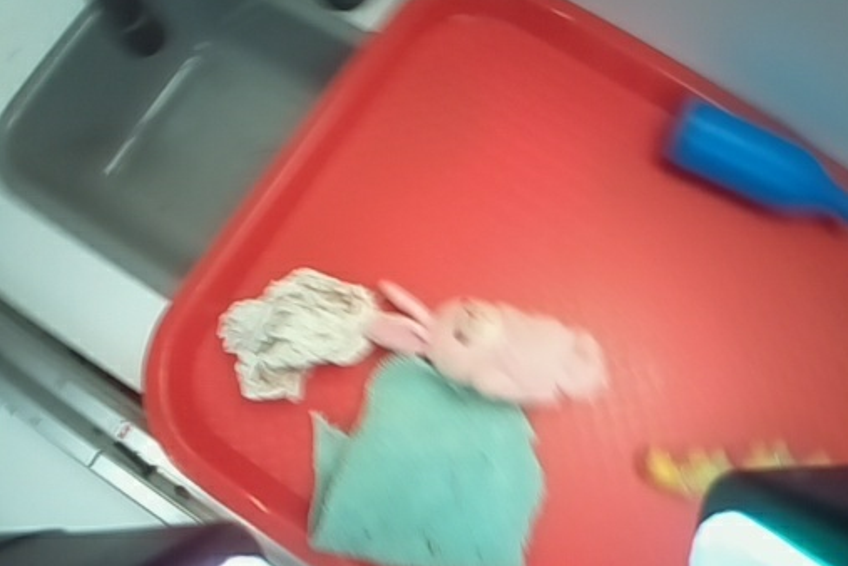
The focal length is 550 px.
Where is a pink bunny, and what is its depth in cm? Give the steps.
Position in the image: (515, 357)
Opposite edges: (376, 317), (606, 381)
Size in the image = √((606 − 376)² + (381 − 317)²) = 239 px
Physical size ≈ 10.5 cm
Depth = focal length × physical size ÷ size in the image = 550 × 10.5 ÷ 239 = 24.2 cm
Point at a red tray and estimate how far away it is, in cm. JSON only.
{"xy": [479, 158], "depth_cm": 28.4}
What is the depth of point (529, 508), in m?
0.247
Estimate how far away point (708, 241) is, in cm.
28.4
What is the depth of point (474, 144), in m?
0.285
